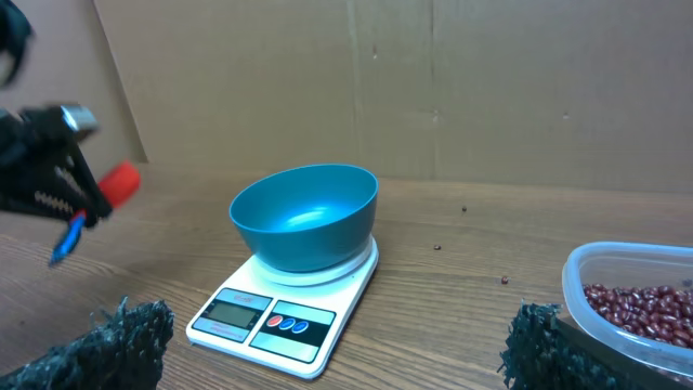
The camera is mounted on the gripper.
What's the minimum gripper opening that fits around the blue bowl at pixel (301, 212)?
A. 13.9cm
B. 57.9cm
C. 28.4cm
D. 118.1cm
A
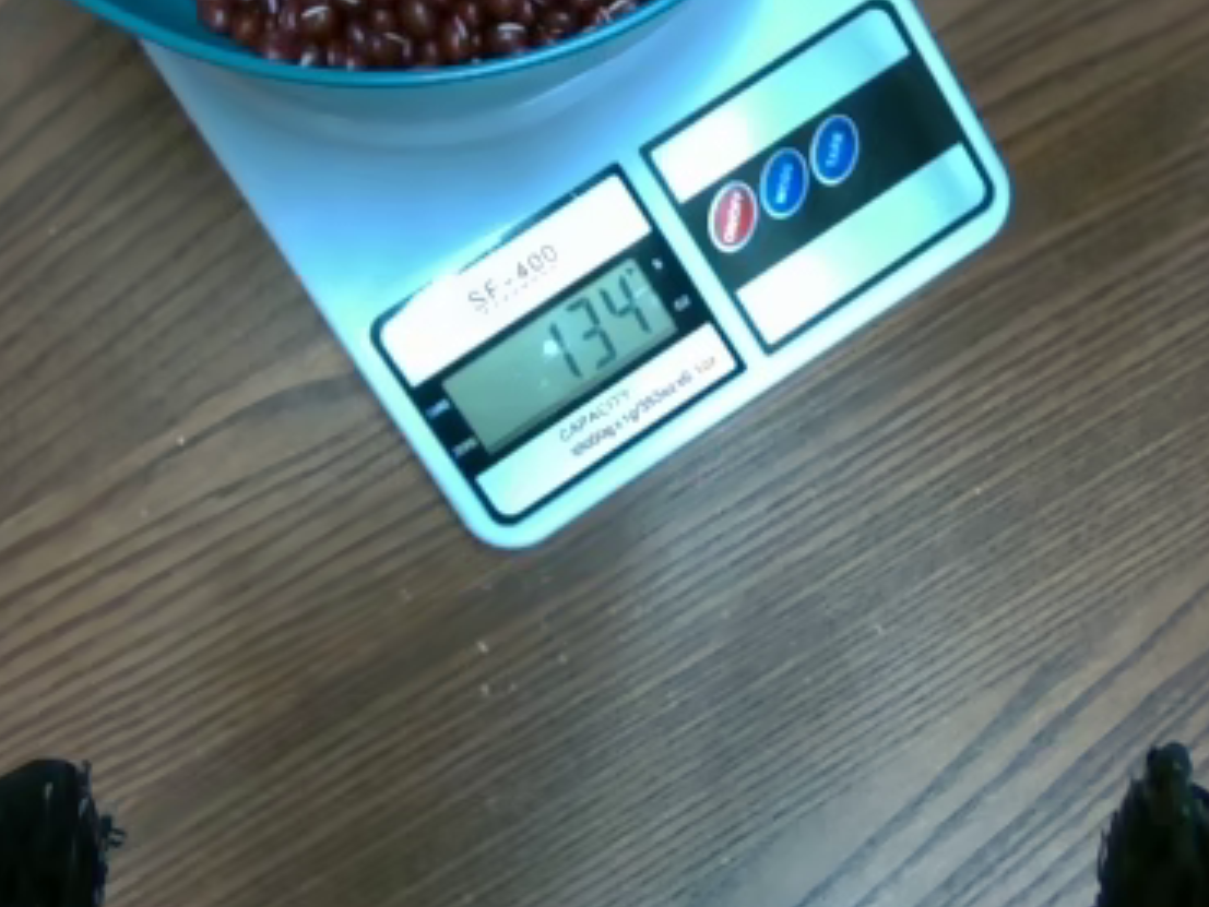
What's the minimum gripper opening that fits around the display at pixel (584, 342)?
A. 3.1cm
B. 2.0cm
B
